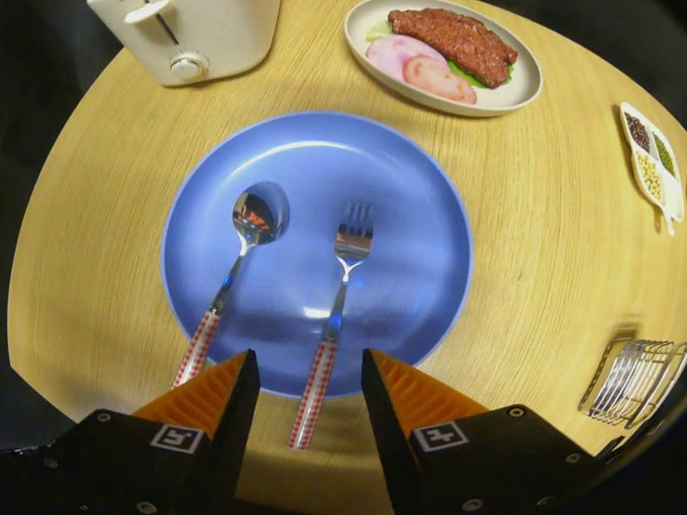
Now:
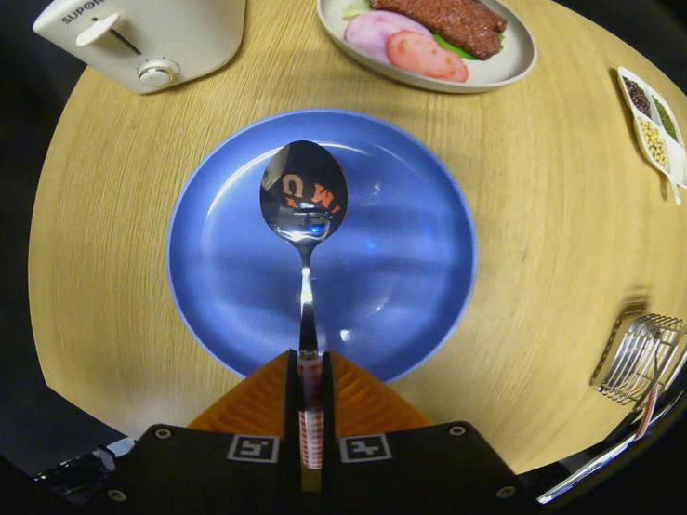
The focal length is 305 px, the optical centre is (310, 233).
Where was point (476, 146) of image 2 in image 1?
[479, 165]
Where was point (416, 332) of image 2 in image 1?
[408, 340]
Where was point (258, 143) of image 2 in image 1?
[270, 138]
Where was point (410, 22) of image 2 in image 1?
[427, 48]
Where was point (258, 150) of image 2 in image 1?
[270, 144]
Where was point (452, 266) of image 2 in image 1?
[447, 275]
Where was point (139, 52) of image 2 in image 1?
[177, 42]
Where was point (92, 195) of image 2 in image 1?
[99, 176]
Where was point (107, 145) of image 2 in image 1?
[123, 130]
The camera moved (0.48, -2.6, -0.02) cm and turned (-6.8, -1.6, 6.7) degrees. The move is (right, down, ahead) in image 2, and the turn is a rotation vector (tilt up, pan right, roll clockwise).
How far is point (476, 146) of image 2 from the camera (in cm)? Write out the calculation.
In image 1: (479, 165)
Lens distortion: too large to triangulate
Depth by eye ≈ 19.7 cm
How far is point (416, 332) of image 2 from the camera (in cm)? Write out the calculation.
In image 1: (408, 340)
Lens distortion: too large to triangulate
Depth by eye ≈ 18.3 cm
